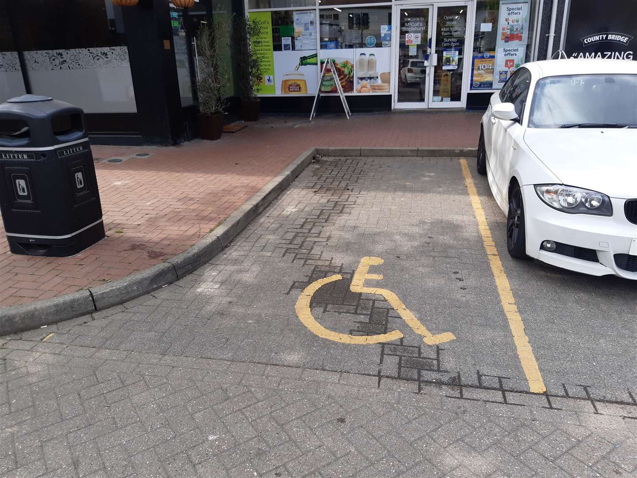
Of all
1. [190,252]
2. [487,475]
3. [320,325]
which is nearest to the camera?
[487,475]

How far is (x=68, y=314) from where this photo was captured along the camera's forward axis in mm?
4207

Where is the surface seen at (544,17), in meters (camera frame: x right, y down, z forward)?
(5.42, -5.31, 11.95)

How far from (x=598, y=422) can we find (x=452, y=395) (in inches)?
32.6

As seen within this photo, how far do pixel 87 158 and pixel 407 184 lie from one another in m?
4.64

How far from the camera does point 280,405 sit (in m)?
3.11

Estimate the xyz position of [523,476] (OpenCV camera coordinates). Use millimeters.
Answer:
(1046, 1214, 2547)

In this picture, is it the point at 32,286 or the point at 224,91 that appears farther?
the point at 224,91

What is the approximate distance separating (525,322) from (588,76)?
324 centimetres

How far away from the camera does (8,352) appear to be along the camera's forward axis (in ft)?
12.5

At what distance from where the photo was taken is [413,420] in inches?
116

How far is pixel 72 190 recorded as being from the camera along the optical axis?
495cm

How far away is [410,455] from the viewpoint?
270 centimetres

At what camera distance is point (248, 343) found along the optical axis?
12.4ft

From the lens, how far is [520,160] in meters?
4.97

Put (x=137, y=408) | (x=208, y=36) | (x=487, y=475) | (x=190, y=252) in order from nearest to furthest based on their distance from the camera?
(x=487, y=475)
(x=137, y=408)
(x=190, y=252)
(x=208, y=36)

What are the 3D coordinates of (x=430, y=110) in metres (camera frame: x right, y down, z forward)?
(3.12, -3.57, 13.85)

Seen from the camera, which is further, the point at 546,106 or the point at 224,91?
the point at 224,91

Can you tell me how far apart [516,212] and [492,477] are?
120 inches

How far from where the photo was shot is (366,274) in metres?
4.81

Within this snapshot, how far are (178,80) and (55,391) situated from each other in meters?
8.36

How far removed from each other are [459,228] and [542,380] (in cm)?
288

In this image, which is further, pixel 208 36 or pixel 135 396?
pixel 208 36
